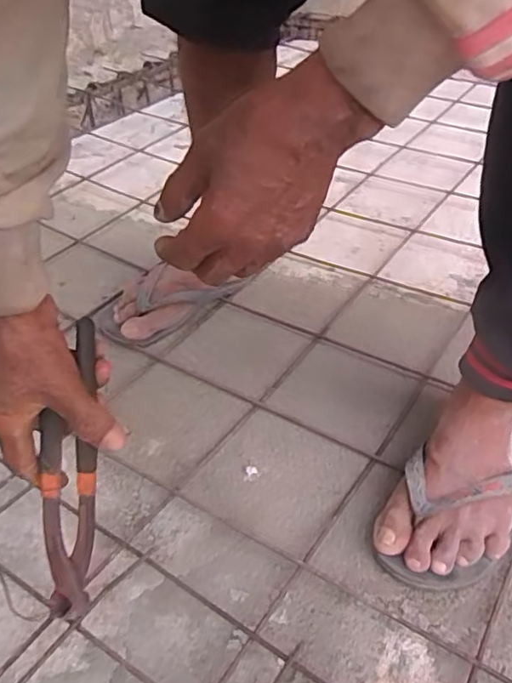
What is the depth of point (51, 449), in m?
0.421
